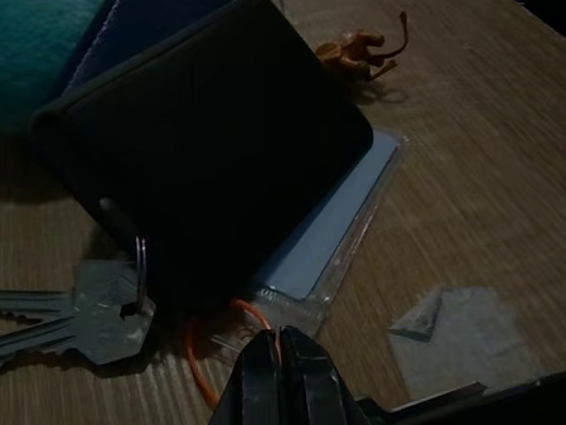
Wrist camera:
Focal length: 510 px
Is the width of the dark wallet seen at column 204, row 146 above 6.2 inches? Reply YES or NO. NO.
